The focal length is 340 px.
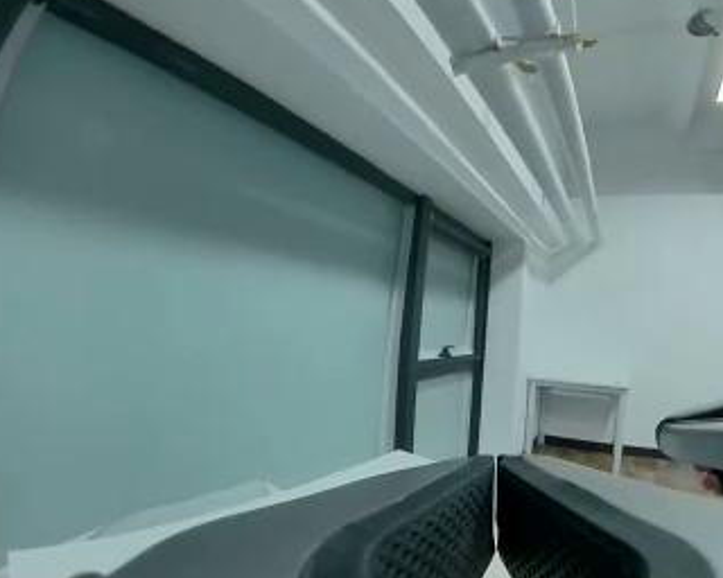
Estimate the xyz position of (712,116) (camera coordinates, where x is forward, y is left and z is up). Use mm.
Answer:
(1958, -3333, 1866)

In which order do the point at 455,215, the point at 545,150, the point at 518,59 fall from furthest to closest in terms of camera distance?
the point at 455,215
the point at 545,150
the point at 518,59

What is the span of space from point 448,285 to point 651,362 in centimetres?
206.7

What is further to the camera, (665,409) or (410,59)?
(665,409)

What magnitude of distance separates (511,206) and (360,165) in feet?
4.07

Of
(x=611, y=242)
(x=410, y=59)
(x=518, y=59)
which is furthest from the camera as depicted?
(x=611, y=242)

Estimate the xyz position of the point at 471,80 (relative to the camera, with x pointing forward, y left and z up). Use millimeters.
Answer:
(1073, -344, 763)

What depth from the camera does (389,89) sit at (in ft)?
3.63

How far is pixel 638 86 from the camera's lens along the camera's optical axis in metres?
2.07

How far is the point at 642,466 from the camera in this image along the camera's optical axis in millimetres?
2012

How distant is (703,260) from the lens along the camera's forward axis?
197.7cm

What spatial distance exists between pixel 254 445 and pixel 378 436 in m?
0.69

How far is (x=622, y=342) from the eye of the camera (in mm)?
2423

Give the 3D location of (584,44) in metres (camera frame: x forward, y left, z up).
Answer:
(0.825, -0.673, 0.859)

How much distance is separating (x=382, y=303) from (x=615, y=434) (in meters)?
2.40

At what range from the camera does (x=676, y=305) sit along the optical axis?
6.943 feet

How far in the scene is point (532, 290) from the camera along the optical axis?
2.50 m

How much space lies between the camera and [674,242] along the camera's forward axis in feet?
7.17

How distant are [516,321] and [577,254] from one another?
4.273ft

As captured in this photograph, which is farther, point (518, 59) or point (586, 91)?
point (586, 91)

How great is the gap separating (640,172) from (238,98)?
3.44 meters

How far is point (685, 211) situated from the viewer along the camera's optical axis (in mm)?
2129

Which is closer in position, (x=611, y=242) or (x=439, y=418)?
(x=439, y=418)
